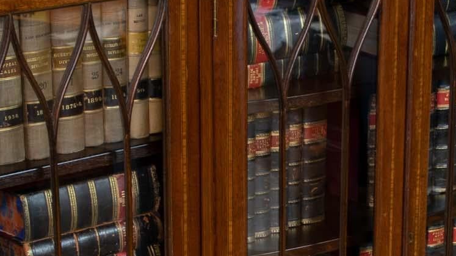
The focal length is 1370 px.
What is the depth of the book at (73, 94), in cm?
181.3
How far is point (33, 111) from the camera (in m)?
1.789
